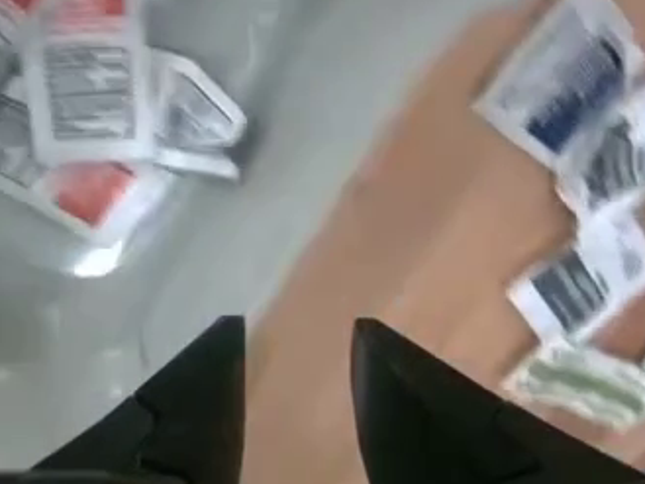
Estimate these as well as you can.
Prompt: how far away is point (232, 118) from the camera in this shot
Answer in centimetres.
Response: Roughly 18.2 cm

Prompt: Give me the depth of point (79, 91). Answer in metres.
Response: Roughly 0.162 m

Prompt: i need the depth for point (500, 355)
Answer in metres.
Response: Roughly 0.268 m

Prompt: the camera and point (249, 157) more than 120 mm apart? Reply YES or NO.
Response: YES

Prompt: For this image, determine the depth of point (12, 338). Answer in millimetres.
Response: Roughly 192 mm

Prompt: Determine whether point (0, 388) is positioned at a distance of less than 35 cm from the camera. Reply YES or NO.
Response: YES

